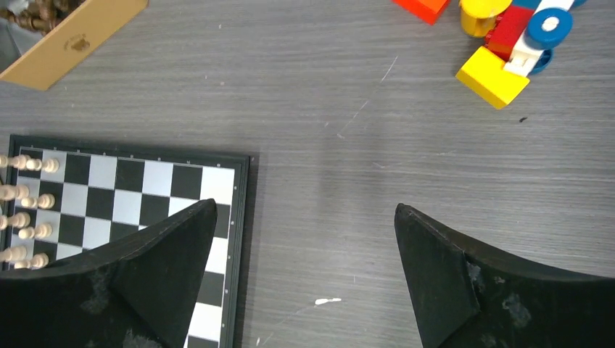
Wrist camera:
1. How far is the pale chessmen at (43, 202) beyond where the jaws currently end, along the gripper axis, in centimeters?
11.9
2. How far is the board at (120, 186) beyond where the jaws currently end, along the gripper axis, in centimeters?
12.8
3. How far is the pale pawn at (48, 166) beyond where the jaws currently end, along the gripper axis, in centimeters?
15.1
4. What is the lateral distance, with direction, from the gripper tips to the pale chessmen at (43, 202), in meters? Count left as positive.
0.303
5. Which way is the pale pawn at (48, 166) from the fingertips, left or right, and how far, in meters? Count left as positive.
0.298
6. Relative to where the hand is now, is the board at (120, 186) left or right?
left
